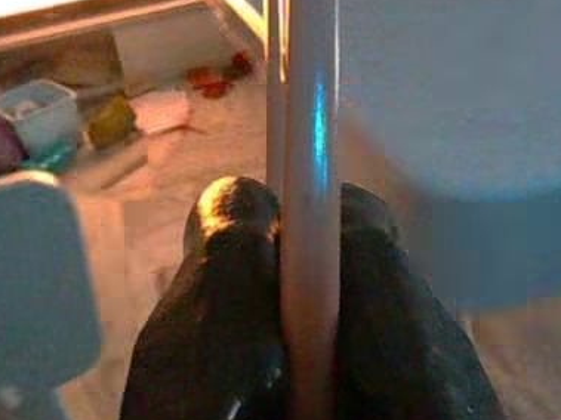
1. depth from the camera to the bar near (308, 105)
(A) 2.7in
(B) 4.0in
(A) 2.7in
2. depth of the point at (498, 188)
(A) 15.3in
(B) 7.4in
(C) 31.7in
(B) 7.4in
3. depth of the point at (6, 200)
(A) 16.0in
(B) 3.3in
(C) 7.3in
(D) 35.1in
(A) 16.0in
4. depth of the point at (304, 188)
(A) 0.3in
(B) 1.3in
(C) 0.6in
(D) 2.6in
(D) 2.6in
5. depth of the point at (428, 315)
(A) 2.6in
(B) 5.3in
(A) 2.6in
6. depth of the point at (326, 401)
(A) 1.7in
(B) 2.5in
(B) 2.5in
